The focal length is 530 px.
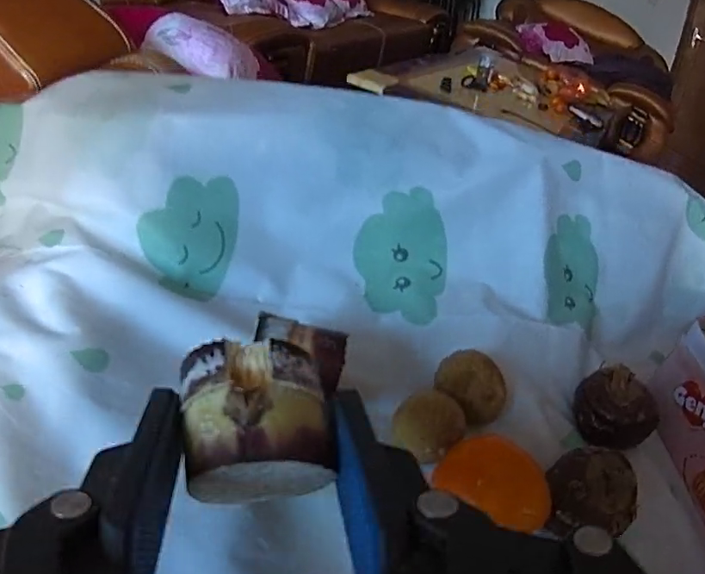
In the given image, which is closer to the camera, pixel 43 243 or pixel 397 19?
pixel 43 243

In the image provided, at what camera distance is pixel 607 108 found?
2.058 m

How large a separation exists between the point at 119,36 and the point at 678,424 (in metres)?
1.091

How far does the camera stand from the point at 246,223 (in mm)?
229

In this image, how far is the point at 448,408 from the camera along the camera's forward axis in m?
0.172

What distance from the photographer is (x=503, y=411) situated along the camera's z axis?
19.7cm

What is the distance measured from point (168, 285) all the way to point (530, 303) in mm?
164

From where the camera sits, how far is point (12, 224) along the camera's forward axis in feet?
0.708

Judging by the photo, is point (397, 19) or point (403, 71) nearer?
point (403, 71)

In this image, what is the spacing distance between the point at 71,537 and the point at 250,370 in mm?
51

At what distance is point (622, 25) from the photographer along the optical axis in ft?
10.475

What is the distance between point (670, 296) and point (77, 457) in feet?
0.997

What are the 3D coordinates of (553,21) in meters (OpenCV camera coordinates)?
(1.534, -1.859, 3.281)

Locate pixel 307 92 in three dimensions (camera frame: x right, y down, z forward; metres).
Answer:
(-0.021, -0.099, 0.255)

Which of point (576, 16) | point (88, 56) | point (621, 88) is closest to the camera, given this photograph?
point (88, 56)

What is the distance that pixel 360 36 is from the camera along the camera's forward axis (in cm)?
241.0

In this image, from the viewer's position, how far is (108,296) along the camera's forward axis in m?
0.191

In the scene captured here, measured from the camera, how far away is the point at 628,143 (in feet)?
9.644

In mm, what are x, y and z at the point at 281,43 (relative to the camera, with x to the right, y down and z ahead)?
(-255, -965, 1923)

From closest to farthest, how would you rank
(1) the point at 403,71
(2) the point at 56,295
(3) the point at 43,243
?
(2) the point at 56,295 → (3) the point at 43,243 → (1) the point at 403,71

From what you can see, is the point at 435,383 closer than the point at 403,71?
Yes

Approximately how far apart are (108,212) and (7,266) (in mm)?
53

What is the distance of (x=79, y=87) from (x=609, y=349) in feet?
0.983
